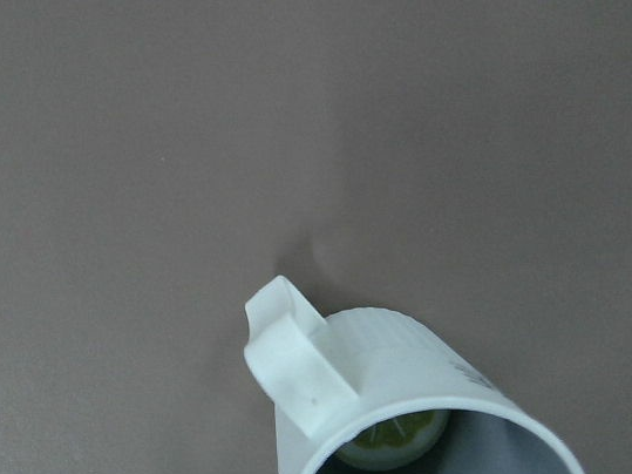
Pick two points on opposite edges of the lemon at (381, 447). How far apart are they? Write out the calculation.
True size ≈ 4.4 cm
Edges: (342, 460), (445, 427)
Size in the image = sqrt((445 - 342)^2 + (460 - 427)^2) = 108 px
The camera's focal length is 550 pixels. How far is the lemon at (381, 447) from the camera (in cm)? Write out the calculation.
Depth = focal length * true size / size in the image = 550 * 4.4 / 108 = 22.4 cm
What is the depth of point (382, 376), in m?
0.153
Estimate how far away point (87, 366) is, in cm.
23.2
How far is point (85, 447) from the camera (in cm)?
24.1
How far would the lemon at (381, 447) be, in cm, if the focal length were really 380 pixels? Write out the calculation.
Depth = focal length * true size / size in the image = 380 * 4.4 / 108 = 15.5 cm
